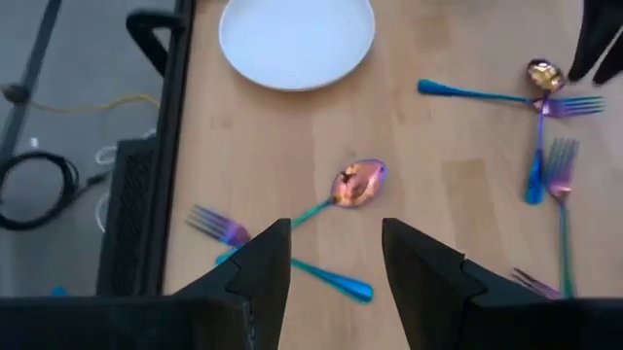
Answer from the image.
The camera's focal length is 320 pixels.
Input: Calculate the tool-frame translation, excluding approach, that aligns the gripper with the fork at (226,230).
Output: Move 10.3 centimetres left and 11.1 centimetres down.
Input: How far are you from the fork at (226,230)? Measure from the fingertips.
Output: Around 24.8 centimetres, I'd say.
